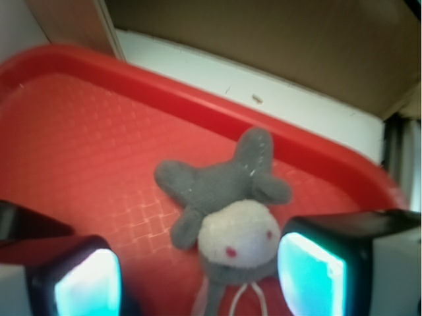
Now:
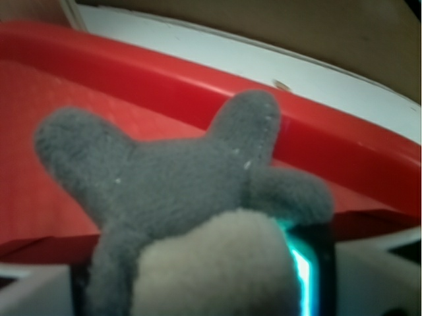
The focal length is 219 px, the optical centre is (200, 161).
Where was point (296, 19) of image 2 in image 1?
[267, 53]
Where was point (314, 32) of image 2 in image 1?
[280, 61]
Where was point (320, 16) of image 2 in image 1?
[282, 51]
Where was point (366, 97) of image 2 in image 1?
[315, 105]
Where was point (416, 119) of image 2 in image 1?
[352, 119]
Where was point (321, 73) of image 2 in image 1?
[285, 89]
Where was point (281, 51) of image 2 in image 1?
[259, 72]
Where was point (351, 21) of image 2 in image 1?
[303, 55]
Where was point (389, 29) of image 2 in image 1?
[329, 59]
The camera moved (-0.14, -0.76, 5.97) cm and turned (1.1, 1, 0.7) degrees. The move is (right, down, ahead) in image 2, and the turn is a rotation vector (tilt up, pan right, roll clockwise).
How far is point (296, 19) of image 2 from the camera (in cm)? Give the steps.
Match in image 1: (267, 53)
Lens distortion: too large to triangulate
Depth by eye ≈ 10.5 cm
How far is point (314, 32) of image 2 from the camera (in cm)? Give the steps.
Match in image 1: (280, 61)
Lens distortion: too large to triangulate
Depth by eye ≈ 10.6 cm
